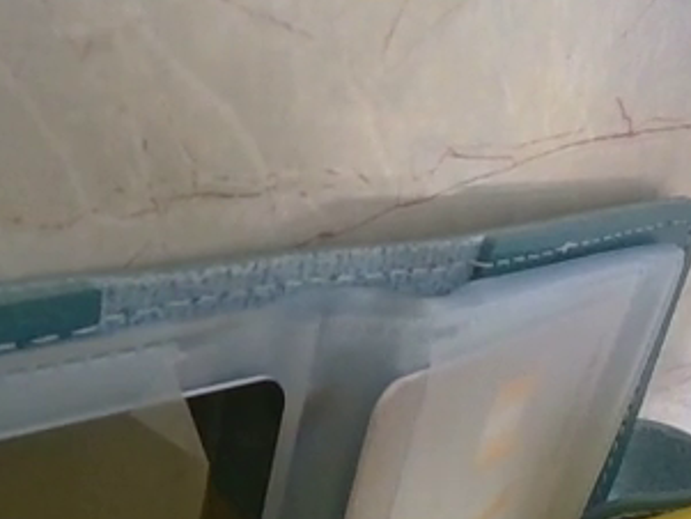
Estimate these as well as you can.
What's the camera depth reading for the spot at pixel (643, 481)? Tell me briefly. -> Looks like 15.0 cm.
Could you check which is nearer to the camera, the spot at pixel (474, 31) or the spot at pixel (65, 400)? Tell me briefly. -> The spot at pixel (65, 400).
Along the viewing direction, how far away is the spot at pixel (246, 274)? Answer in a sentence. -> It's roughly 7.5 cm from the lens.
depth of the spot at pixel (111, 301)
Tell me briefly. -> 6.5 cm.
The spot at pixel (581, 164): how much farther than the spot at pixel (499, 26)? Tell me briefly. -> Roughly 2.2 cm.
